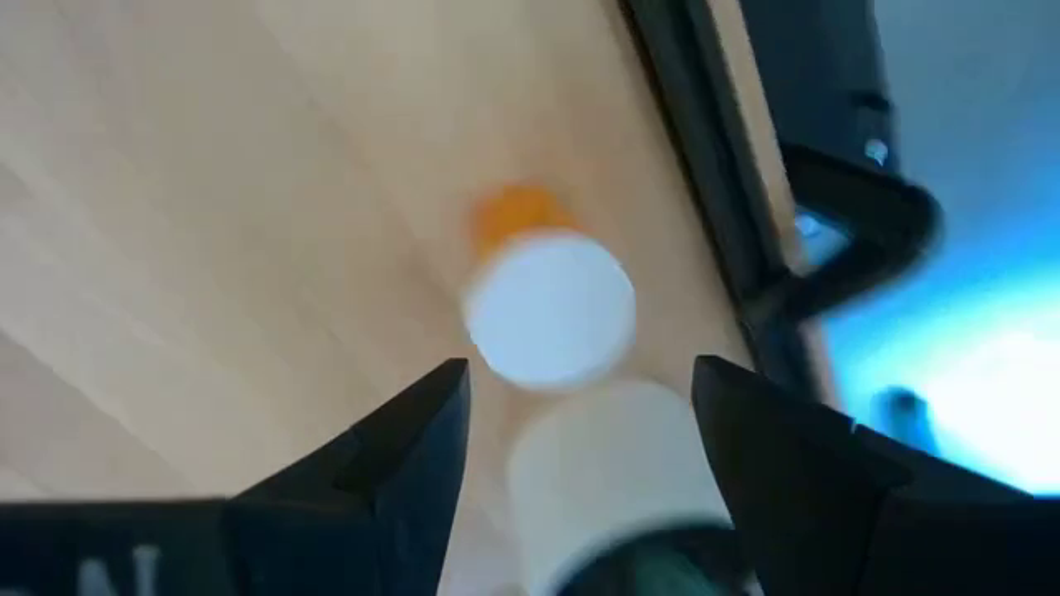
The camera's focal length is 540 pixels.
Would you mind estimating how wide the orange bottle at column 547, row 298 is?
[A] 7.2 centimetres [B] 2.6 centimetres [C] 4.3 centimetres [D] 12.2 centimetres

[C] 4.3 centimetres

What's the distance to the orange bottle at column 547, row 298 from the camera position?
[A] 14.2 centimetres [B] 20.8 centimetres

[A] 14.2 centimetres

